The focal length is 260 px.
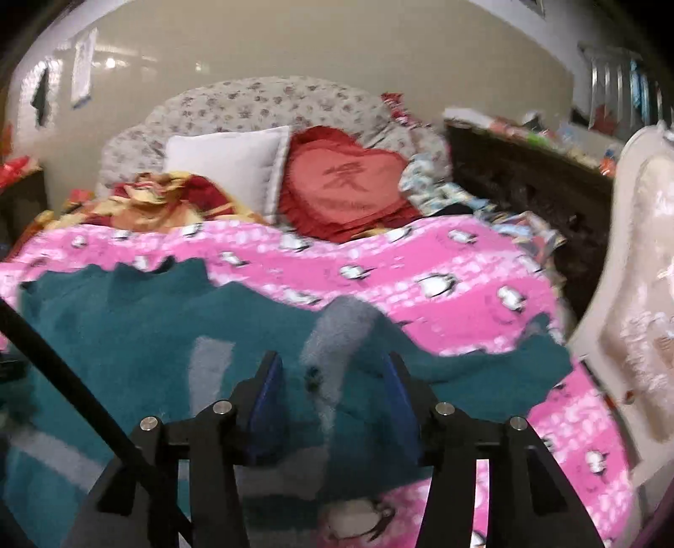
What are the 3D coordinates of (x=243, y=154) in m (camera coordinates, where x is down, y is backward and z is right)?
(-0.379, -0.620, -0.248)

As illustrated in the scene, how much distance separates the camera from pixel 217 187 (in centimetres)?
54.0

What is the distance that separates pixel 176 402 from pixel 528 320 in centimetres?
40.4

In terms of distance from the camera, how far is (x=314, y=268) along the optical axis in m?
0.398

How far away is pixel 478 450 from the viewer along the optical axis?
0.061m

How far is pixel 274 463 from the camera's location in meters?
0.133

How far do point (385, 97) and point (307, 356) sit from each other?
38.98 inches

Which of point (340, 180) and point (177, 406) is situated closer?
point (177, 406)

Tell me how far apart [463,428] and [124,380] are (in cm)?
22.1

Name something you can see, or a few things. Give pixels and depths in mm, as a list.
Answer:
- red heart-shaped cushion (350,181): 630 mm
- floral padded headboard (261,101): 637 mm
- bed (464,270): 335 mm
- white pillow (228,165): 613 mm

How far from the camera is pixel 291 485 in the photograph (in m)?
0.125

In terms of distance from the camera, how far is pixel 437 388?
18.9cm

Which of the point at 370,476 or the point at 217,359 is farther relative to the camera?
the point at 217,359

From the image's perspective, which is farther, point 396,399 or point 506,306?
point 506,306

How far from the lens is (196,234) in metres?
0.386

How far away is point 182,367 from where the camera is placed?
0.162 m

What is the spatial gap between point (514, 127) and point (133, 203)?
128.9 cm

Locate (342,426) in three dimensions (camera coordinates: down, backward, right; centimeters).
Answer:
(9.0, -15.6, 0.7)
